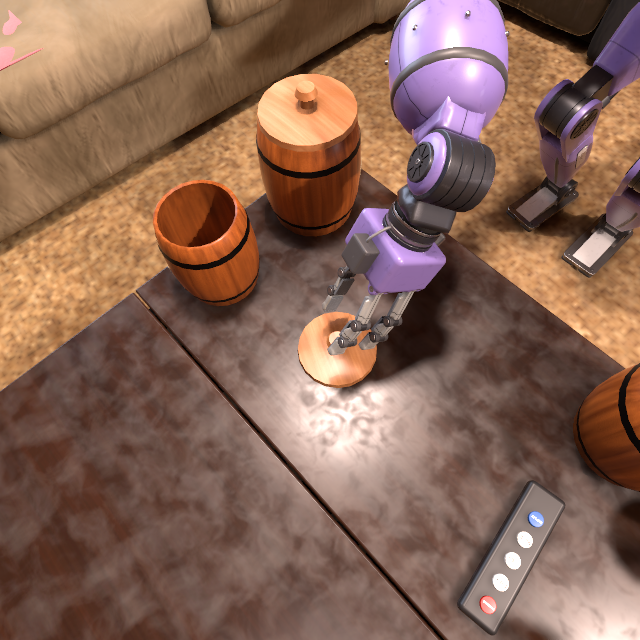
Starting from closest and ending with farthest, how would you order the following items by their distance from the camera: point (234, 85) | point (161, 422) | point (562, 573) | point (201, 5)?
point (562, 573)
point (161, 422)
point (201, 5)
point (234, 85)

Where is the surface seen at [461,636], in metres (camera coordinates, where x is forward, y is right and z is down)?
(0.559, 0.172, 0.385)

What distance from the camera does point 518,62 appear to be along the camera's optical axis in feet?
5.394

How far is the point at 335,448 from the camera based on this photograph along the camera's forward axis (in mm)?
656

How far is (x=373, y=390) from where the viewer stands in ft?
2.261

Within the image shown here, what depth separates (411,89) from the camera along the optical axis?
461mm

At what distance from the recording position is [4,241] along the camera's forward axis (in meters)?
1.396

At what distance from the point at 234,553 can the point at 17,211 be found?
118.3 cm

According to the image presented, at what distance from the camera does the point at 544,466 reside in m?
0.636

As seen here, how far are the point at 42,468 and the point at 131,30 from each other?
39.82 inches

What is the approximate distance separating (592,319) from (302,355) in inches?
36.22

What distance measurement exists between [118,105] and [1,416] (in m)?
0.937

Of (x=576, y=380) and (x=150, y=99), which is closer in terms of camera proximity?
(x=576, y=380)

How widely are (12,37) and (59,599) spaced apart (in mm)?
1160

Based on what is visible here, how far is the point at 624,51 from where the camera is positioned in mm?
886

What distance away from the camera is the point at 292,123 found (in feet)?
2.068

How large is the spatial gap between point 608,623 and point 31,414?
0.828 metres

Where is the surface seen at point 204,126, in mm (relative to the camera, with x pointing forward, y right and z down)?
(1567, -394, -660)

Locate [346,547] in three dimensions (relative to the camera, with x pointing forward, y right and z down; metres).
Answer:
(0.603, 0.035, 0.299)

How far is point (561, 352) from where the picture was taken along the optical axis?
70.4 cm

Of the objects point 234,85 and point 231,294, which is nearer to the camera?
point 231,294

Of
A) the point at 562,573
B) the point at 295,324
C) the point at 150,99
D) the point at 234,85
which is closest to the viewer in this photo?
the point at 562,573
